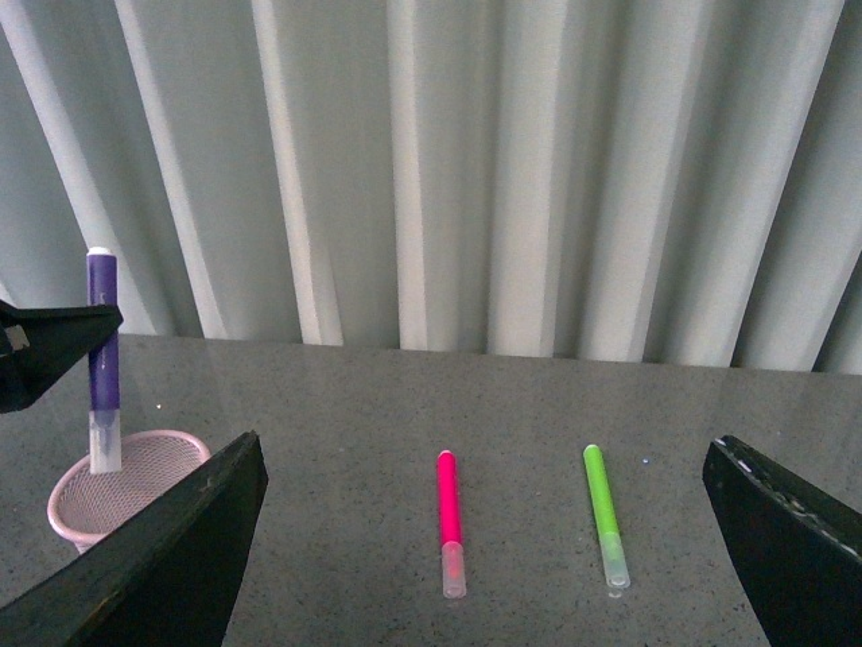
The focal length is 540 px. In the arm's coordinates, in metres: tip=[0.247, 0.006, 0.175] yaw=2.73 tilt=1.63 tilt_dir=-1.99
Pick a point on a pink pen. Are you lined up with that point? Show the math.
Pink pen: at (447, 518)
Where the gripper would land if lowered straight down: below the picture
Offset right in the picture ≈ -0.002 m
Offset up in the picture ≈ 0.223 m
Picture right, in the arm's axes = (cos(yaw), sin(yaw)) = (cos(2.73), sin(2.73)) = (-0.916, 0.400)
Picture up, in the arm's axes = (-sin(yaw), cos(yaw)) = (-0.400, -0.916)
Move = offset right × picture right + offset up × picture up = -0.002 × (-0.916, 0.400) + 0.223 × (-0.400, -0.916) = (-0.087, -0.205) m
Target = tip + move = (0.247, 0.006) + (-0.087, -0.205) = (0.160, -0.199) m
Length of the move = √((-0.087)² + (-0.205)²) = 0.223 m
Lined up (within 0.02 m)? 0.223 ≥ 0.02, so no
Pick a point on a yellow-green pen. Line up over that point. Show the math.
Yellow-green pen: at (605, 512)
Where the gripper would land if lowered straight down: below the picture
Offset right in the picture ≈ 0.119 m
Offset up in the picture ≈ 0.224 m
Picture right, in the arm's axes = (cos(yaw), sin(yaw)) = (cos(2.73), sin(2.73)) = (-0.916, 0.400)
Picture up, in the arm's axes = (-sin(yaw), cos(yaw)) = (-0.400, -0.916)
Move = offset right × picture right + offset up × picture up = 0.119 × (-0.916, 0.400) + 0.224 × (-0.400, -0.916) = (-0.199, -0.158) m
Target = tip + move = (0.247, 0.006) + (-0.199, -0.158) = (0.048, -0.152) m
Length of the move = √((-0.199)² + (-0.158)²) = 0.254 m
Lined up to begin with (within 0.02 m)? 0.254 ≥ 0.02, so no
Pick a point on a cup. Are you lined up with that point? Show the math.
Cup: at (74, 510)
Where the gripper would land if lowered straight down: below the picture
Offset right in the picture ≈ -0.228 m
Offset up in the picture ≈ 0.158 m
Picture right, in the arm's axes = (cos(yaw), sin(yaw)) = (cos(2.73), sin(2.73)) = (-0.916, 0.400)
Picture up, in the arm's axes = (-sin(yaw), cos(yaw)) = (-0.400, -0.916)
Move = offset right × picture right + offset up × picture up = -0.228 × (-0.916, 0.400) + 0.158 × (-0.400, -0.916) = (0.146, -0.236) m
Target = tip + move = (0.247, 0.006) + (0.146, -0.236) = (0.393, -0.230) m
Length of the move = √(0.146² + (-0.236)²) = 0.278 m
Lined up (within 0.02 m)? 0.278 ≥ 0.02, so no
